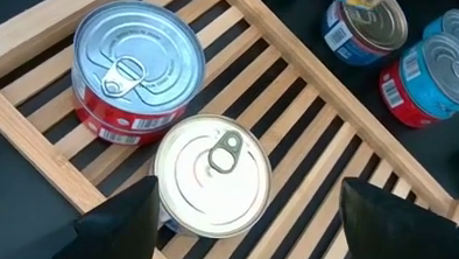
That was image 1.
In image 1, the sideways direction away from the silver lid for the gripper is left.
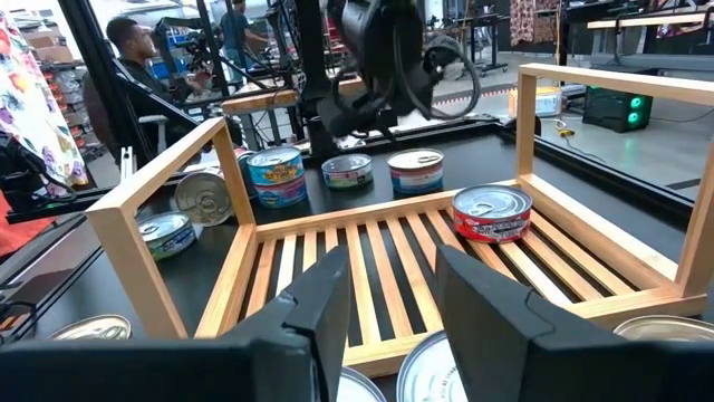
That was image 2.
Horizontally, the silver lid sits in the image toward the right.
